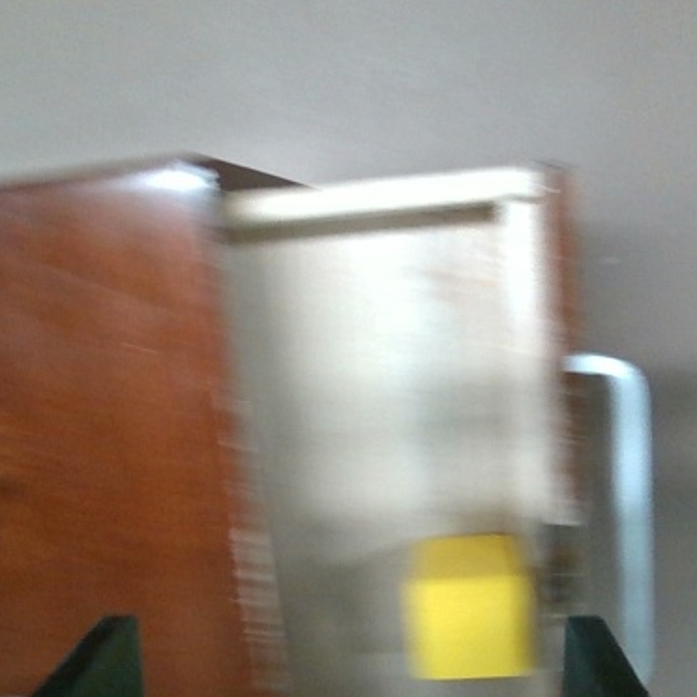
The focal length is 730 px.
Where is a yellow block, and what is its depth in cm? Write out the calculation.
Location: (469, 591)
Edges: (465, 537), (473, 677)
Apparent span = sqrt((473 - 465)^2 + (677 - 537)^2) = 140 px
Physical span: about 6.0 cm
Depth = focal length * physical span / apparent span = 730 * 6.0 / 140 = 31.3 cm
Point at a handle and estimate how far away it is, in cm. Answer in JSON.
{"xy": [639, 531], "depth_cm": 47.5}
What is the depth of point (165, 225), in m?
0.261
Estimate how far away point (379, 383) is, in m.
0.332
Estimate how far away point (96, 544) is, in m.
0.291
